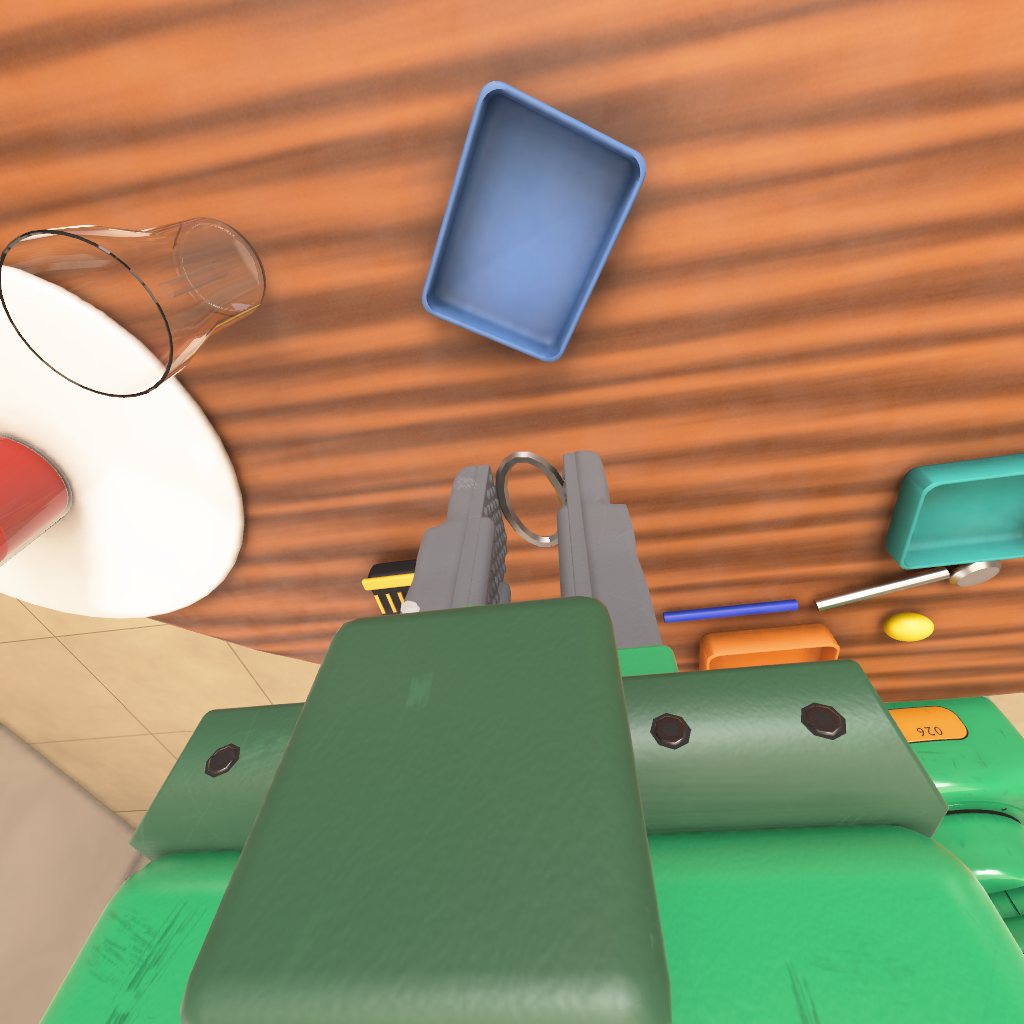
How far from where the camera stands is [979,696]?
65.7cm

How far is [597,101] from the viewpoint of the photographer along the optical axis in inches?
12.91

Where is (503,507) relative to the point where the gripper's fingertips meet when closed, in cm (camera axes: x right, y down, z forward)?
(-0.9, 0.3, -0.2)

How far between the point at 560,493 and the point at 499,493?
18 millimetres

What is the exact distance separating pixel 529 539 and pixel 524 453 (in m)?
0.030

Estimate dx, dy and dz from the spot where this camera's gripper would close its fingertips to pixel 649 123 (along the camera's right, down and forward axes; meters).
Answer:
(0.082, -0.245, 0.175)

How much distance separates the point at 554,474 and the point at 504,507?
19mm

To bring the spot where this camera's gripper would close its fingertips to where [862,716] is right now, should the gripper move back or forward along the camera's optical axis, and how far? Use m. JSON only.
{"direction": "back", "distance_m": 0.097}

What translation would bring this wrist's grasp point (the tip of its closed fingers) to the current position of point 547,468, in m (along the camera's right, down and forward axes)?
(0.004, -0.008, -0.011)

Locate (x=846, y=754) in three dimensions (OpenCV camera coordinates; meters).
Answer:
(0.038, 0.027, 0.058)

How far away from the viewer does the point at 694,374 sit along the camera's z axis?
1.400 feet

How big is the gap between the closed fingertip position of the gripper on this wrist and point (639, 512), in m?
0.369

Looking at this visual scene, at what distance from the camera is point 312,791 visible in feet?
0.140

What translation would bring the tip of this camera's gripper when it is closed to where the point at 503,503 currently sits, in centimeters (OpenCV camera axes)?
(-0.9, 0.2, -0.3)

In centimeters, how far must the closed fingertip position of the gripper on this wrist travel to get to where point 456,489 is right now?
2.7

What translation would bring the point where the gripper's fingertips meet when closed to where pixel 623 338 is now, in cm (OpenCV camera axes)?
(8.2, -13.3, 25.4)

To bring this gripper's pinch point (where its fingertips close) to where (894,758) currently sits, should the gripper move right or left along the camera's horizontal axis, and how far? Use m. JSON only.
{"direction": "right", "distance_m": 0.036}

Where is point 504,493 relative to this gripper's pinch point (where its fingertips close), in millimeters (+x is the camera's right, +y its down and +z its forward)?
(-9, -1, -5)

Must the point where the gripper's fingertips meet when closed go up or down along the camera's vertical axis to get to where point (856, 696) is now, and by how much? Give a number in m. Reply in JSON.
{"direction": "down", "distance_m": 0.027}

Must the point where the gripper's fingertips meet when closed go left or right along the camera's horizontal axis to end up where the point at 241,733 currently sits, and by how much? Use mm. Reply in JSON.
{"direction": "left", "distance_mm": 46}
